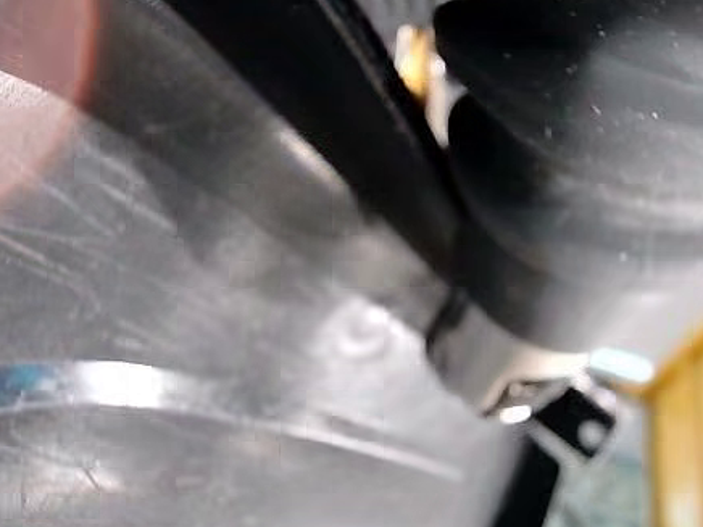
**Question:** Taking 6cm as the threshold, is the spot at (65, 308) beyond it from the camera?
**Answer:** Yes.

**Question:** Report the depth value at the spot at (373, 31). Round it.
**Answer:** 7cm.

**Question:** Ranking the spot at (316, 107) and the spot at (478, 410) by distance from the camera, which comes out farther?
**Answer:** The spot at (478, 410).

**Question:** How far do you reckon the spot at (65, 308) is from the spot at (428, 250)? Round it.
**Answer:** 7cm.

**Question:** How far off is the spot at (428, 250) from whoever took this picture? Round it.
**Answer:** 10cm.

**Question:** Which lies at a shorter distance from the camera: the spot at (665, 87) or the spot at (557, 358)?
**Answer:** The spot at (665, 87).

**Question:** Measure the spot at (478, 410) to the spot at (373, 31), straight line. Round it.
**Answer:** 8cm.

